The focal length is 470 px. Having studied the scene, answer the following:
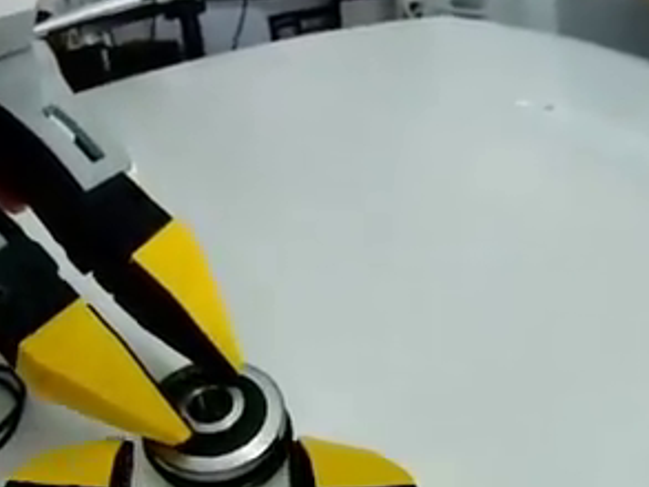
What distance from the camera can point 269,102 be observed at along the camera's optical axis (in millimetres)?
398

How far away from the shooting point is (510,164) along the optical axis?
27.6cm

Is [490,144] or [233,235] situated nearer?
[233,235]

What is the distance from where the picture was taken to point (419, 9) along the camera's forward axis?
2.168 metres

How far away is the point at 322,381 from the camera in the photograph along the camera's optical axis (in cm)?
15.2

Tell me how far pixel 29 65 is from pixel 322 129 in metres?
0.235

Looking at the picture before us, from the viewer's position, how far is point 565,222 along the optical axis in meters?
0.223

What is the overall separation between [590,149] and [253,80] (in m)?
0.340

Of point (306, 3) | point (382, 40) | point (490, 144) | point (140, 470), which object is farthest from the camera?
point (306, 3)

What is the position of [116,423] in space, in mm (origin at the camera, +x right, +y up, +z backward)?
(-49, -46, -101)

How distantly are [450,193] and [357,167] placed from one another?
2.37 inches

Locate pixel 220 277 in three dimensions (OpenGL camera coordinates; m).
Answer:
(-0.044, -0.015, -0.197)

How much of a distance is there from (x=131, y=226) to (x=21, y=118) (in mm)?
48

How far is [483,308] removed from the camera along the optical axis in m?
0.178

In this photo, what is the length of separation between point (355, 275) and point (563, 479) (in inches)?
4.61

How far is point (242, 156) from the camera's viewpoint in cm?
30.0

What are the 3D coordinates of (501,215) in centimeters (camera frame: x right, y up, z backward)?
(9.2, 1.2, -23.1)

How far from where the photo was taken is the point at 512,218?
22.8 cm

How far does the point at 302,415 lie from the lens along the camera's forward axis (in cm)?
14.2

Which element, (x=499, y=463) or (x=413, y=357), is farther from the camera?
(x=413, y=357)

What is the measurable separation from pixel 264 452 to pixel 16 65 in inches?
5.40

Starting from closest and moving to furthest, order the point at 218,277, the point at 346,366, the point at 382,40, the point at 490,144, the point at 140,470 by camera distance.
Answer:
1. the point at 140,470
2. the point at 346,366
3. the point at 218,277
4. the point at 490,144
5. the point at 382,40

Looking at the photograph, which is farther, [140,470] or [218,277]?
[218,277]
